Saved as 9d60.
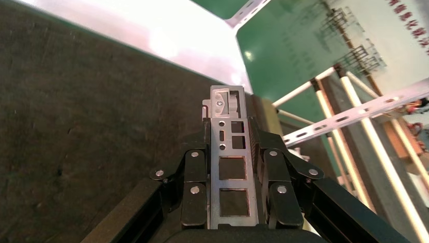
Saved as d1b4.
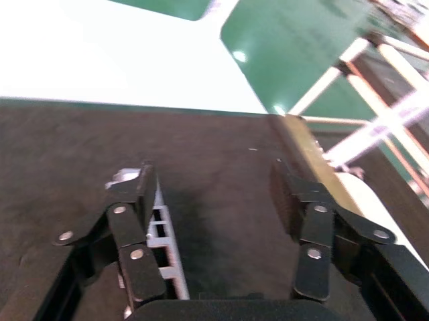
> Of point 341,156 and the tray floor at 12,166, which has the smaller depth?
The tray floor at 12,166.
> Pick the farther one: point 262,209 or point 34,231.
Point 262,209.
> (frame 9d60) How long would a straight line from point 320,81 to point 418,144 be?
76.9 cm.
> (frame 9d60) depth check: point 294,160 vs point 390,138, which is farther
Point 390,138.
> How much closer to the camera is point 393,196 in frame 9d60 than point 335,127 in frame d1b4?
63.2 cm.
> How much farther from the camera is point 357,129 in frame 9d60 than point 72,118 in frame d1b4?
59.7 cm.
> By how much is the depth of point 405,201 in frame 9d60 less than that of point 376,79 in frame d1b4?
19.4 cm.
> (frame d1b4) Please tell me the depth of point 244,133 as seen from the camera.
33.5 cm.
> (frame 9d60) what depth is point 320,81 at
97.5 cm.
